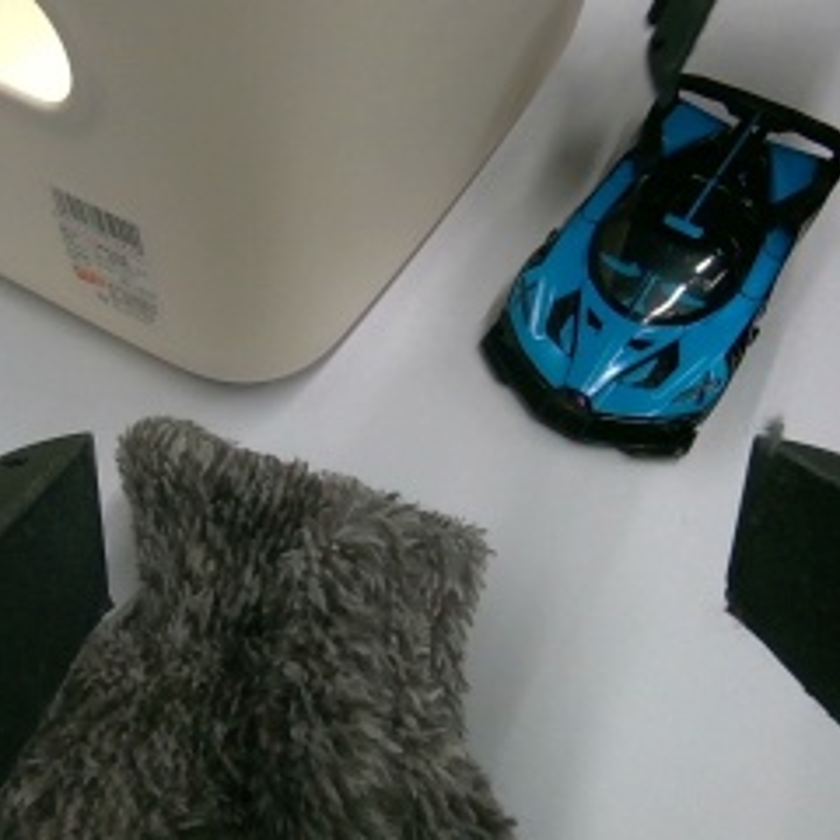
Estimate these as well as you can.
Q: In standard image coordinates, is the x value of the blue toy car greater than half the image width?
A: Yes.
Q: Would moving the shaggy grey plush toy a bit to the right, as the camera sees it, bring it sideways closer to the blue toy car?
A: Yes.
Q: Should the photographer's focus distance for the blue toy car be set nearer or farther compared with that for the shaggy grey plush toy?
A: Farther.
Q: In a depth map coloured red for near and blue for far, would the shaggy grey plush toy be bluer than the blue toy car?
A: No.
